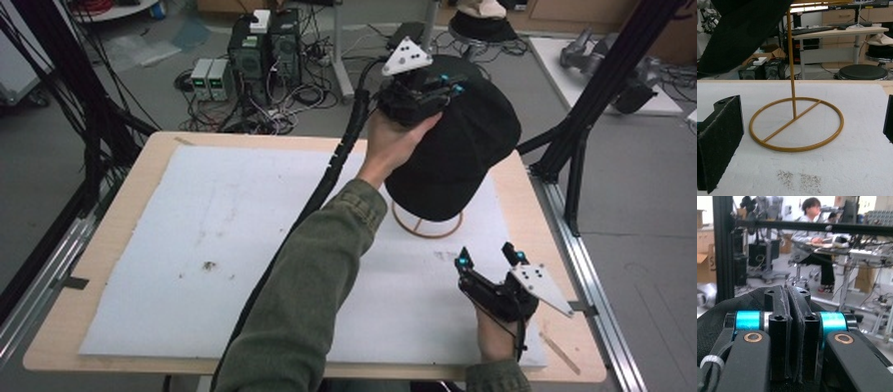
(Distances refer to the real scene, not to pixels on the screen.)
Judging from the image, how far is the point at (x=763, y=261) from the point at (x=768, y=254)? 0.16 m
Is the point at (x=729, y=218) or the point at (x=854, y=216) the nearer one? the point at (x=729, y=218)
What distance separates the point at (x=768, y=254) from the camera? 3.96 m
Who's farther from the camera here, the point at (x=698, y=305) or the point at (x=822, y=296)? the point at (x=822, y=296)
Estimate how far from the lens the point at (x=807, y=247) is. 2.47 m
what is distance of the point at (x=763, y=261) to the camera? 3.99 m
